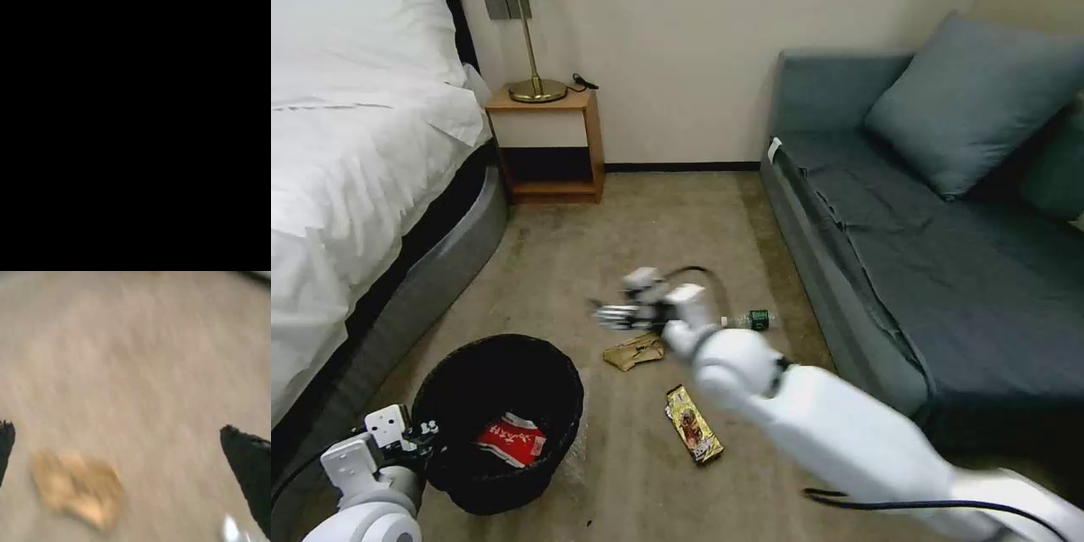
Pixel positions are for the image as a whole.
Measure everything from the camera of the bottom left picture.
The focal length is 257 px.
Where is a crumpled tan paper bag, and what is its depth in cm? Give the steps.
Location: (76, 493)
Opposite edges: (30, 466), (123, 503)
Apparent span = √((123 - 30)² + (503 - 466)²) = 100 px
Physical span ≈ 19.8 cm
Distance = focal length × physical span / apparent span = 257 × 19.8 / 100 = 50.9 cm
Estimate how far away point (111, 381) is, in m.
0.710
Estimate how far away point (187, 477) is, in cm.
57.9
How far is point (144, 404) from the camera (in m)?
0.682
